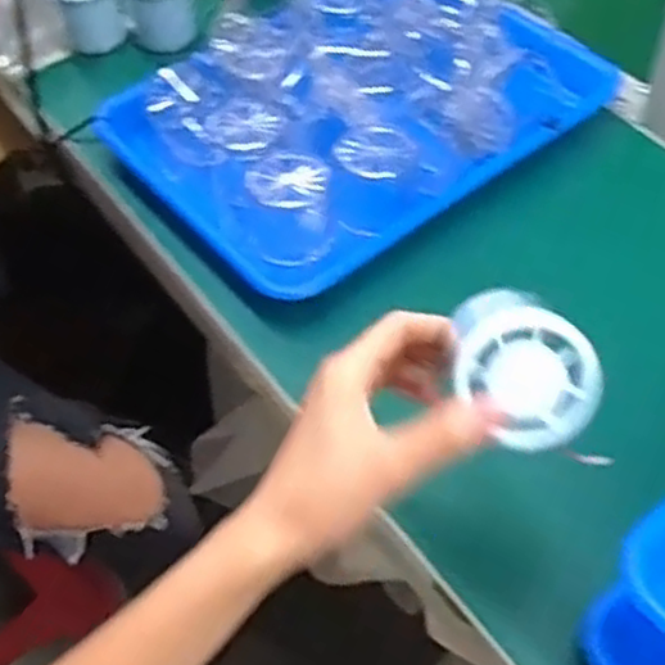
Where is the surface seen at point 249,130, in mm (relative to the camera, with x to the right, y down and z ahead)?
(-58, -142, 642)

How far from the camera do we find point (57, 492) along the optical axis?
0.785 m

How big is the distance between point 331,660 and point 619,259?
633 millimetres

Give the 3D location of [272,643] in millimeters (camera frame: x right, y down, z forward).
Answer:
(-73, 378, 1116)

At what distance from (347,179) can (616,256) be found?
0.785 ft

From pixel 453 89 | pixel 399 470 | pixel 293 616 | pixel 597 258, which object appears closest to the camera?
pixel 399 470

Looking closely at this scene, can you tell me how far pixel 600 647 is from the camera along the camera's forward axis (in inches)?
17.70

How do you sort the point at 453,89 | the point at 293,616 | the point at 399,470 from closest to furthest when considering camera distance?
the point at 399,470
the point at 453,89
the point at 293,616

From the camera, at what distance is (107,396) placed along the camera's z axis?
1.324 m

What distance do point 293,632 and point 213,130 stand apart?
686mm

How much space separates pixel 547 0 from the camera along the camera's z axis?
1688 mm

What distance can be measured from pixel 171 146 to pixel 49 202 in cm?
55.4

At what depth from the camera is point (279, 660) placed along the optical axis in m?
1.114

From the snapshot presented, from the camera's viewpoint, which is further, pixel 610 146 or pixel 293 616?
pixel 293 616

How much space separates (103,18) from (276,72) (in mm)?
207

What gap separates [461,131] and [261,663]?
0.737 meters

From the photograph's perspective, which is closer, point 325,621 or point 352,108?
point 352,108

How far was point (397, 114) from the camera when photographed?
64.5 cm

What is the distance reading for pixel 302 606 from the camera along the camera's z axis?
111.5cm

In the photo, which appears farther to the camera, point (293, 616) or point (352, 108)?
point (293, 616)

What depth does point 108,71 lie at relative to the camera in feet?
2.565

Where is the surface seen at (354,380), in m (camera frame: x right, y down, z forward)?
(0.010, 0.021, 0.403)

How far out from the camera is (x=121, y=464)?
800 mm
